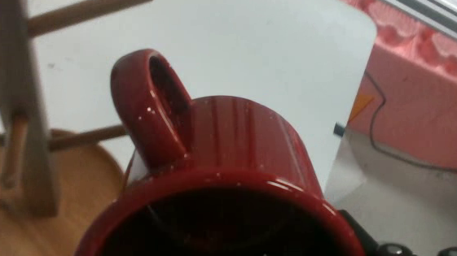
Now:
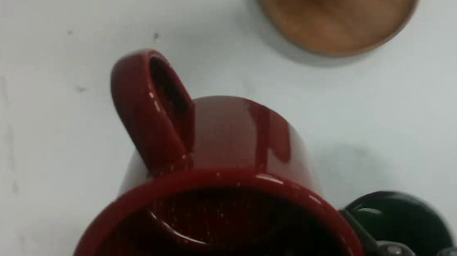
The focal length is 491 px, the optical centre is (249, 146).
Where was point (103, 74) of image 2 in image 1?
out of view
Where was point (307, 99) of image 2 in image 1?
out of view
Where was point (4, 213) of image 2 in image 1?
out of view
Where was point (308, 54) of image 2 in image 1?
out of view
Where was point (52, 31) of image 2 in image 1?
out of view
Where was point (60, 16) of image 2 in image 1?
out of view
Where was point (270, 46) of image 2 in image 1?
out of view
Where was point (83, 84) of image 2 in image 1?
out of view
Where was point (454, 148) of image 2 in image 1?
out of view
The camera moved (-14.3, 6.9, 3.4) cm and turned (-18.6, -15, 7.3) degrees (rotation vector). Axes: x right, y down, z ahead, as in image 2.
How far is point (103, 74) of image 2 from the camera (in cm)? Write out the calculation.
Same point in image 1: out of view, so can't triangulate
Depth by eye ≈ 44.4 cm
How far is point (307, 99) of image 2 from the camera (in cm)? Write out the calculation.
Same point in image 1: out of view, so can't triangulate
Depth by eye ≈ 44.4 cm
